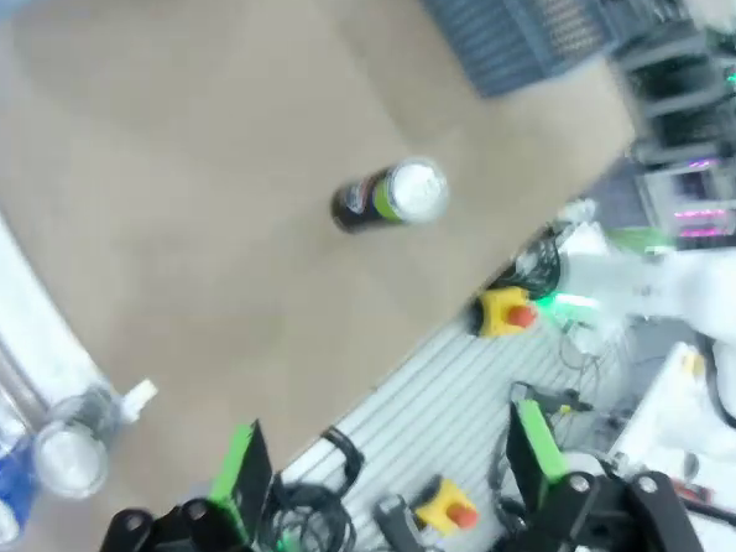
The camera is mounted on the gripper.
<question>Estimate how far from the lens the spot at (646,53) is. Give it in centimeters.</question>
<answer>188.8</answer>
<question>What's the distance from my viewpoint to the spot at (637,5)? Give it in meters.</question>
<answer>2.204</answer>
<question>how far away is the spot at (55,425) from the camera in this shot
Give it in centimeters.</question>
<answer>23.7</answer>
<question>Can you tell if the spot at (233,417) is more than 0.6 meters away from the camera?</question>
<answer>No.</answer>
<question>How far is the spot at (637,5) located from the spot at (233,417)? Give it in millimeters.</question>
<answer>3267</answer>
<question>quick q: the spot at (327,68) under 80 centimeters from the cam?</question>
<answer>Yes.</answer>
